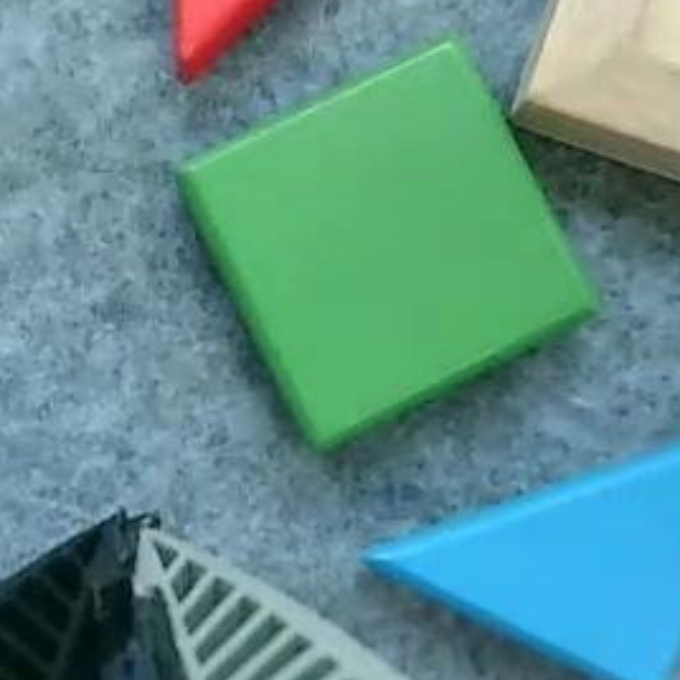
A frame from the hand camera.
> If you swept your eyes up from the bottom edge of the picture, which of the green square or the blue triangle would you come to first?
the blue triangle
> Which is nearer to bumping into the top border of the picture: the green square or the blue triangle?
the green square
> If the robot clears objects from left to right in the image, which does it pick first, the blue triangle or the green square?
the green square
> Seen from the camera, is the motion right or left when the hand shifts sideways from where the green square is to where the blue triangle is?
right
